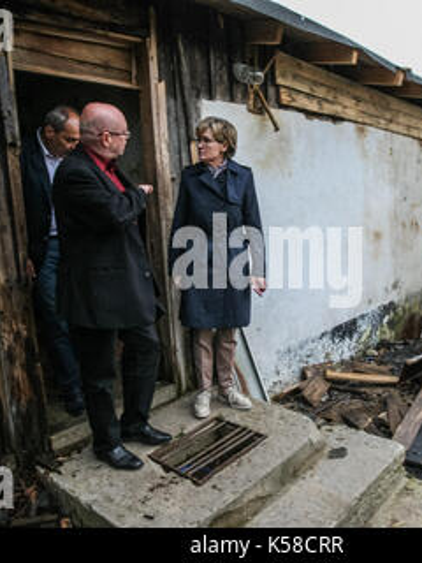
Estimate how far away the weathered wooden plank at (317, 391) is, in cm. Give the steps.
Edge pixels: (315, 375), (315, 406)
Physical size ≈ 33.3 cm
Size in pixels = 406 - 375 = 31 px
Focal length ≈ 450 px
Depth = focal length * physical size / size in pixels = 450 * 33.3 / 31 = 483.4 cm
